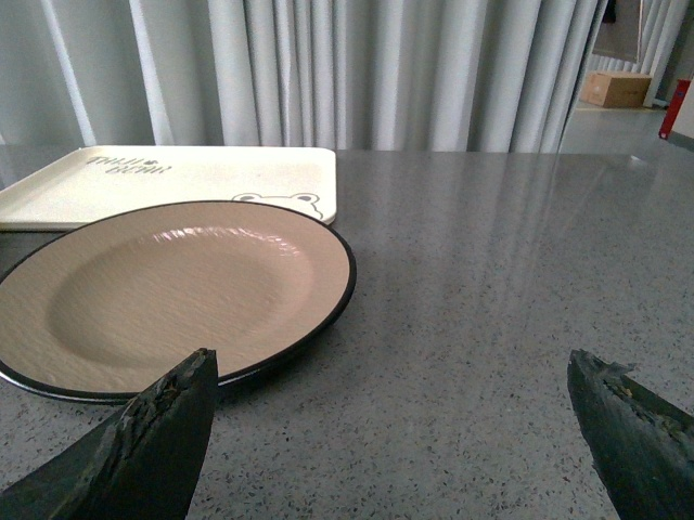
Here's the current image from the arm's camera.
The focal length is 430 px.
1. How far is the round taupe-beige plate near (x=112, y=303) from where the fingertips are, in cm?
The round taupe-beige plate near (x=112, y=303) is 25.9cm away.
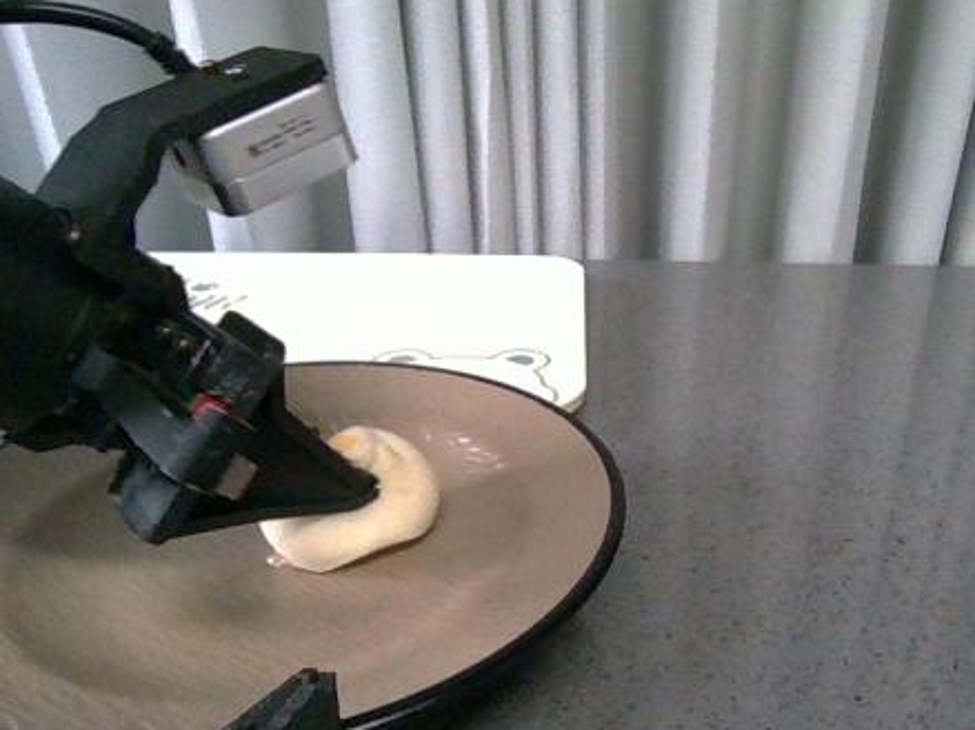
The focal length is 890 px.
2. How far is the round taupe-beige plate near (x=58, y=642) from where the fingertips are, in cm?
The round taupe-beige plate near (x=58, y=642) is 23.0cm away.
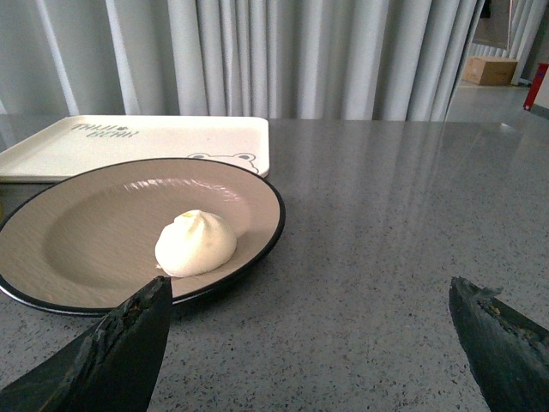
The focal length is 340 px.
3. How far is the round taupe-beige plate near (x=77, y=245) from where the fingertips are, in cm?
The round taupe-beige plate near (x=77, y=245) is 25.2cm away.
